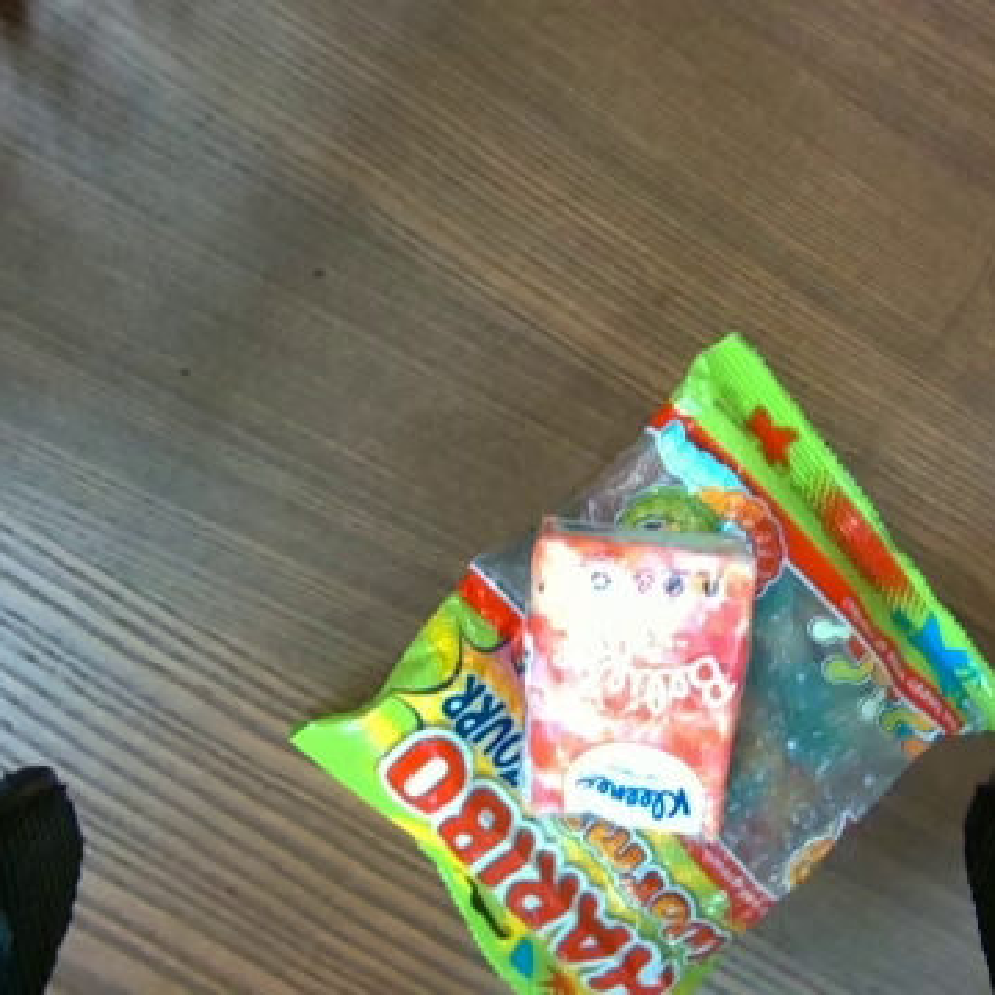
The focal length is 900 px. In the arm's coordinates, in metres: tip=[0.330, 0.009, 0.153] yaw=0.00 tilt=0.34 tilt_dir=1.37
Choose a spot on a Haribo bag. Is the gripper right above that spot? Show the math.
Haribo bag: at (601, 907)
Where the gripper would land: (484, 543)
Offset right in the picture ≈ 0.033 m
Offset up in the picture ≈ -0.099 m
Picture right, in the arm's axes = (cos(yaw), sin(yaw)) = (cos(0.00), sin(0.00)) = (1.000, 0.000)
Picture up, in the arm's axes = (-sin(yaw), cos(yaw)) = (0.000, 1.000)
Move = offset right × picture right + offset up × picture up = 0.033 × (1.000, 0.000) + (-0.099) × (0.000, 1.000) = (0.033, -0.099) m
Goal = tip + move = (0.330, 0.009) + (0.033, -0.099) = (0.363, -0.090) m
Length of the move = √(0.033² + (-0.099)²) = 0.104 m
Lined up (within 0.02 m)? 0.104 ≥ 0.02, so no
